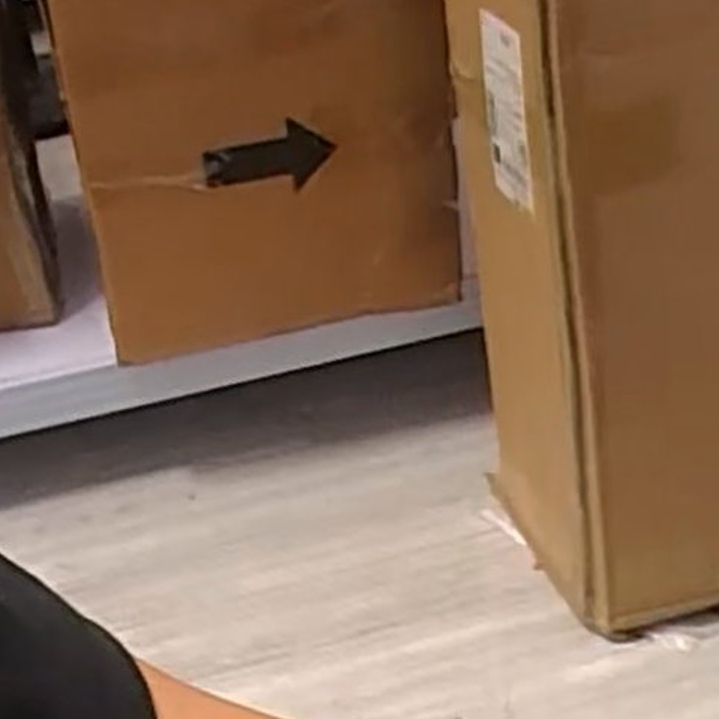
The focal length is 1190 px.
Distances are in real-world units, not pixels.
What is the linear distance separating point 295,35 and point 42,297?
34.7cm

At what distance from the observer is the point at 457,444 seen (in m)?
1.130

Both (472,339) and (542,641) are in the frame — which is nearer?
(542,641)

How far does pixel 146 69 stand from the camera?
894 mm

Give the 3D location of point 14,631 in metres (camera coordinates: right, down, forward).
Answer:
(-0.075, 0.059, 0.260)

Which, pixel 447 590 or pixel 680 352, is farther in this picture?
pixel 447 590

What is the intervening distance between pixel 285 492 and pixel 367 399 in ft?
0.450

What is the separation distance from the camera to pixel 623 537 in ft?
2.806

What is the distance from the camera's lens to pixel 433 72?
951 millimetres

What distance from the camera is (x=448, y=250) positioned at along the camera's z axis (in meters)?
1.023

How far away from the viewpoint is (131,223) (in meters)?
0.959

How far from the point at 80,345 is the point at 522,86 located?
0.493 meters

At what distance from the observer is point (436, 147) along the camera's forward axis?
3.220 feet

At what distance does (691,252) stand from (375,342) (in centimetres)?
37.8

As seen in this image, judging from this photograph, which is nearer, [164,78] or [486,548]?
[164,78]

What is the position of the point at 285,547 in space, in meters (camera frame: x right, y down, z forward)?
(-0.064, 0.160, 1.033)

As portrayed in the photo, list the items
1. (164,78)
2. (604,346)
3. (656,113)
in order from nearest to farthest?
(656,113)
(604,346)
(164,78)

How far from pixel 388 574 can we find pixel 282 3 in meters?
0.466

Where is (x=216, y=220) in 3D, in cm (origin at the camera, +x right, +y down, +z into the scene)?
(-11.6, -11.2, 95.8)

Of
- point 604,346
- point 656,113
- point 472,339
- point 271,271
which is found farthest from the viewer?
point 472,339

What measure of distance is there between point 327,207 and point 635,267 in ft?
0.983

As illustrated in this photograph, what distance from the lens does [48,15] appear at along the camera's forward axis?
2.813 ft

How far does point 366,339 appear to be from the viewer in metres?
1.071
